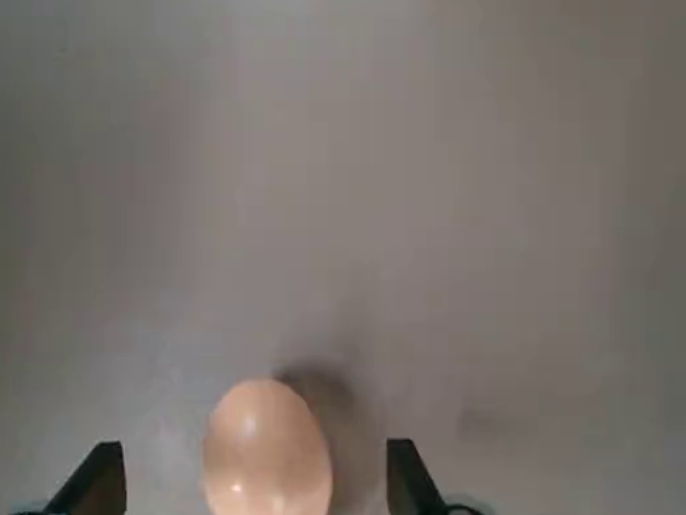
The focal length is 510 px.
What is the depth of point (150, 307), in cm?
21.5
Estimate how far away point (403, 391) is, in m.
0.184
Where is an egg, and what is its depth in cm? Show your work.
Position in the image: (266, 453)
Endpoints: (203, 471), (331, 471)
Size in pixels = 331 - 203 = 128 px
True size ≈ 4.2 cm
Depth = focal length · true size / size in pixels = 510 · 4.2 / 128 = 16.7 cm
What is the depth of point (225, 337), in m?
0.205
